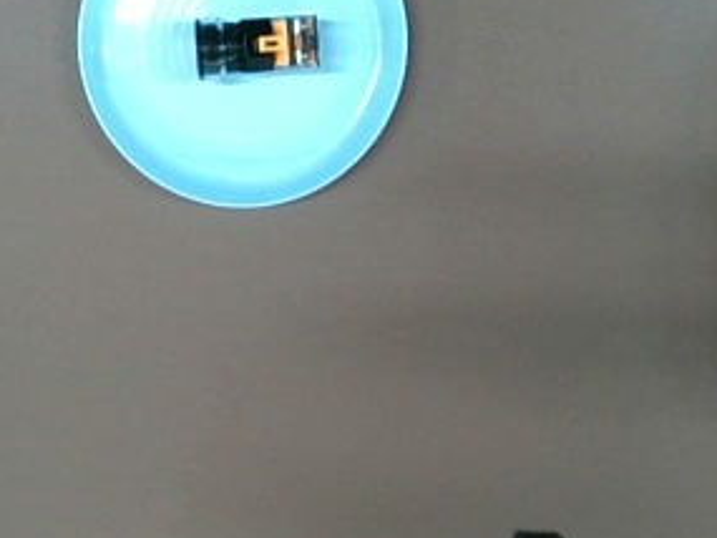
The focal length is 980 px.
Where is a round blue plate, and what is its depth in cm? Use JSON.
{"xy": [149, 119], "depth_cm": 57.0}
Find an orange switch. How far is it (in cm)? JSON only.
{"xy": [260, 49], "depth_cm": 53.6}
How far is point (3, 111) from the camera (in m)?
0.579
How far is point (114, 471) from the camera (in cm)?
61.1
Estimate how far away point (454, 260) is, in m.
0.588
